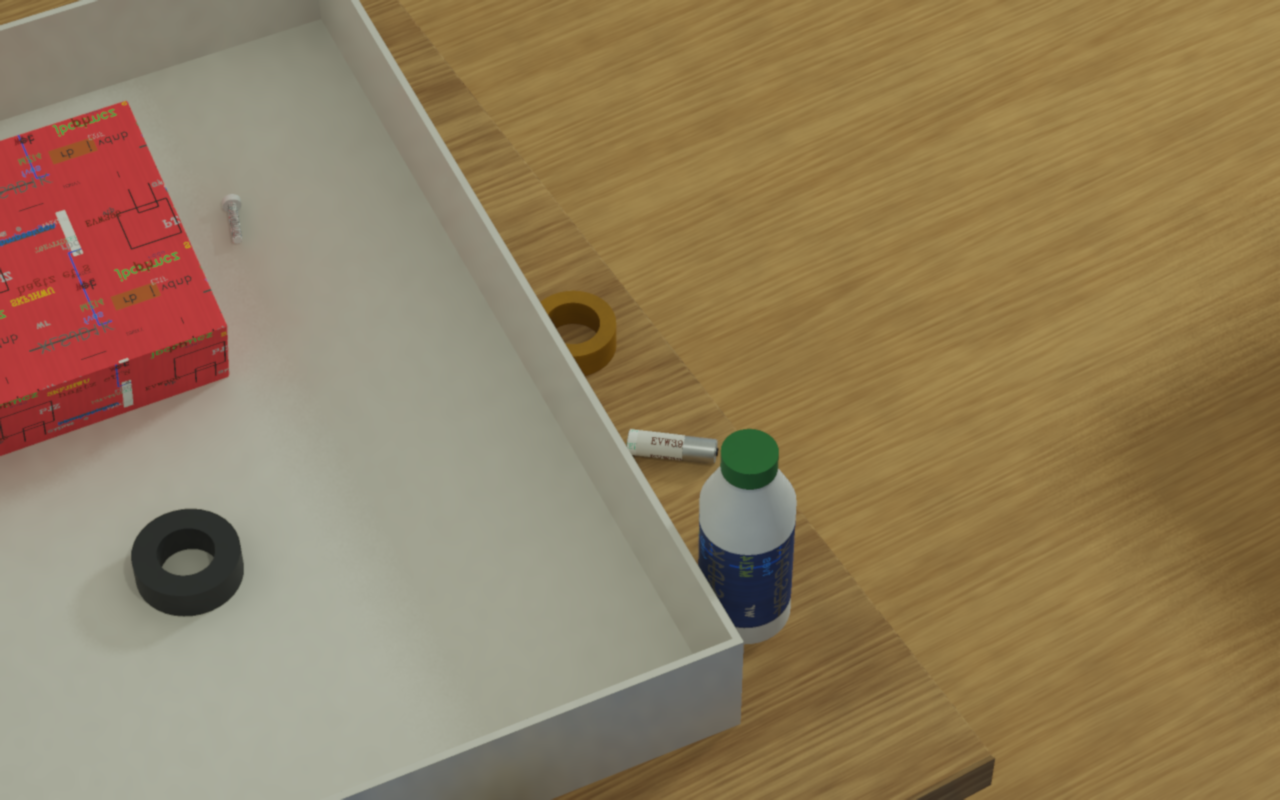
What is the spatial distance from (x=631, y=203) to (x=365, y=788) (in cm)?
142.7

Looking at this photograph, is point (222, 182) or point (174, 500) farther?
point (222, 182)

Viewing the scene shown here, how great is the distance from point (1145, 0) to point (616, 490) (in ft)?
5.023

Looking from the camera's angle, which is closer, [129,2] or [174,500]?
[174,500]

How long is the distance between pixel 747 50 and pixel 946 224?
0.960ft

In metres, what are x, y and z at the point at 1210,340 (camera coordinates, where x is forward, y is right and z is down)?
(2.802, 0.512, -0.053)

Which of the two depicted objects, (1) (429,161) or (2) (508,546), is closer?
(2) (508,546)

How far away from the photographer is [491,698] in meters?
1.662

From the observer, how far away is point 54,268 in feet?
5.767

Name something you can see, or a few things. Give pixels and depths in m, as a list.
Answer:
- bottle (749, 535): 1.615 m

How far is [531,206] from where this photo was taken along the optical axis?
6.218 ft

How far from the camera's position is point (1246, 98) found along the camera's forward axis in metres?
2.998

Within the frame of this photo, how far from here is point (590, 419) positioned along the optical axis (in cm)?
171.3

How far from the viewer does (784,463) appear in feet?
8.904

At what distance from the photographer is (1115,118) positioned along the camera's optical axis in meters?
2.981

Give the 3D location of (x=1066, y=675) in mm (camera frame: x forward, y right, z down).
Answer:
(2571, 351, 227)

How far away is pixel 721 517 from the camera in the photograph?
1.615 meters

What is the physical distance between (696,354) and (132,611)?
1.153 metres
